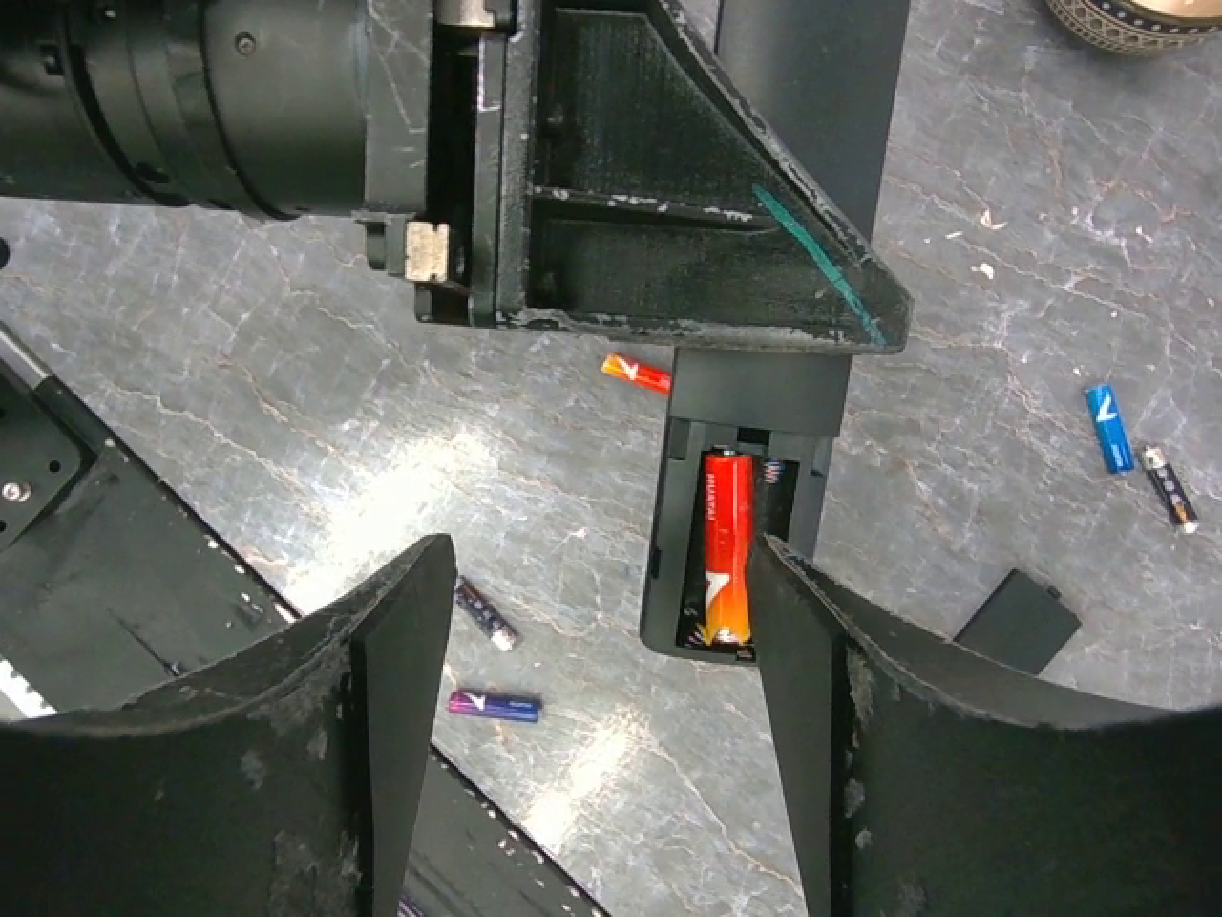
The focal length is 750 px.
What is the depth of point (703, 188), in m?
0.143
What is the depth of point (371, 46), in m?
0.119
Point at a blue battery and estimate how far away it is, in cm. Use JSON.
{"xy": [1100, 400], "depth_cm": 34.4}
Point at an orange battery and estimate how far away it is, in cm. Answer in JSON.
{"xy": [621, 367], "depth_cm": 35.5}
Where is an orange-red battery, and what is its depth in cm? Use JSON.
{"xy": [728, 472], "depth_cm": 16.0}
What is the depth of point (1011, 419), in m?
0.354
